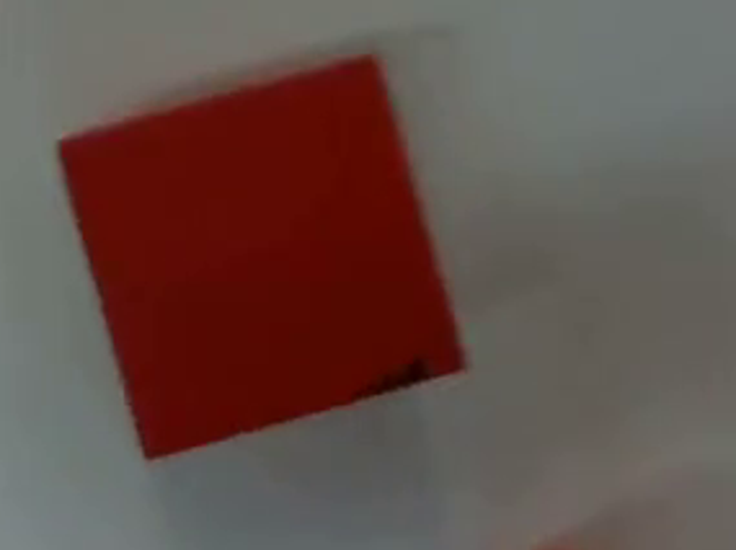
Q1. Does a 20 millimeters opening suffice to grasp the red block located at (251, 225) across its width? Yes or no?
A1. no

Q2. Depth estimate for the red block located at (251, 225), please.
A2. 229 millimeters

